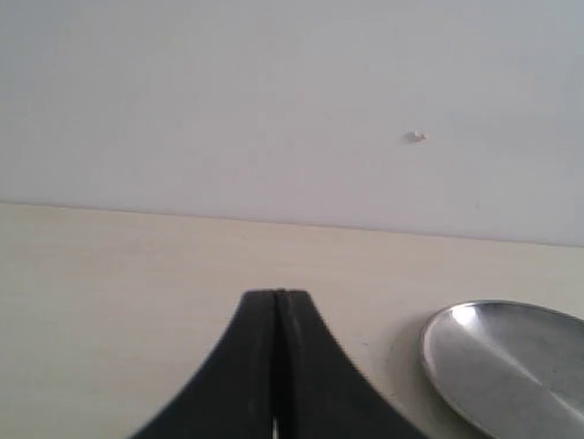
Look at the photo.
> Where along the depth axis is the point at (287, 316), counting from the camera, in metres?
~0.103 m
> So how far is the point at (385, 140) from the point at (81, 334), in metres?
~0.383 m
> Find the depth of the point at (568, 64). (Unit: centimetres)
~62.1 cm
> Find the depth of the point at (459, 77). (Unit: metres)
~0.627 m
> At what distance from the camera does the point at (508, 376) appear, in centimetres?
~48.3 cm
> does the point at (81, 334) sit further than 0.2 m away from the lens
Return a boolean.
true
